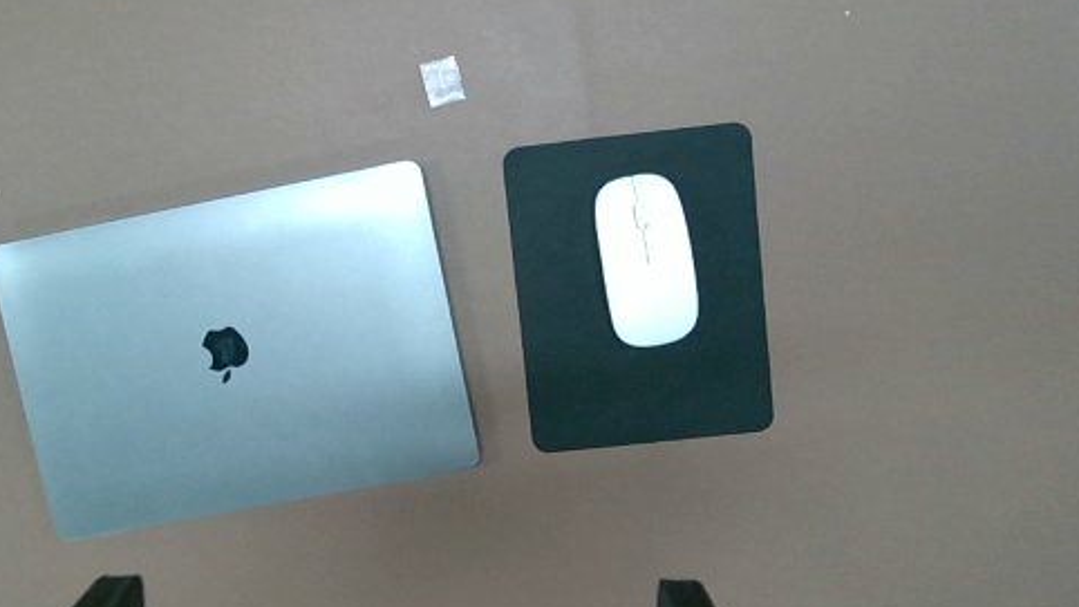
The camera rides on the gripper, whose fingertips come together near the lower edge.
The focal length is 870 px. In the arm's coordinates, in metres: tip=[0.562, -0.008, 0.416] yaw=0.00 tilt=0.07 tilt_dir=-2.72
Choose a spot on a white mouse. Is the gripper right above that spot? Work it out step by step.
White mouse: at (645, 251)
Going straight down, the gripper lands at: (481, 291)
Offset right in the image ≈ 0.109 m
Offset up in the image ≈ 0.025 m
Image right, in the arm's axes = (cos(yaw), sin(yaw)) = (cos(0.00), sin(0.00)) = (1.000, 0.000)
Image up, in the arm's axes = (-sin(yaw), cos(yaw)) = (0.000, 1.000)
Move = offset right × image right + offset up × image up = 0.109 × (1.000, 0.000) + 0.025 × (0.000, 1.000) = (0.109, 0.025) m
Target = tip + move = (0.562, -0.008) + (0.109, 0.025) = (0.671, 0.017) m
Length of the move = √(0.109² + 0.025²) = 0.112 m
Lined up (within 0.02 m)? 0.112 ≥ 0.02, so no
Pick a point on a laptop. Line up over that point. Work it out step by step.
Laptop: at (249, 350)
Going straight down, the gripper lands at: (481, 291)
Offset right in the image ≈ -0.156 m
Offset up in the image ≈ -0.037 m
Image right, in the arm's axes = (cos(yaw), sin(yaw)) = (cos(0.00), sin(0.00)) = (1.000, 0.000)
Image up, in the arm's axes = (-sin(yaw), cos(yaw)) = (0.000, 1.000)
Move = offset right × image right + offset up × image up = -0.156 × (1.000, 0.000) + (-0.037) × (0.000, 1.000) = (-0.156, -0.037) m
Target = tip + move = (0.562, -0.008) + (-0.156, -0.037) = (0.406, -0.045) m
Length of the move = √((-0.156)² + (-0.037)²) = 0.160 m
Lined up already (within 0.02 m)? 0.160 ≥ 0.02, so no
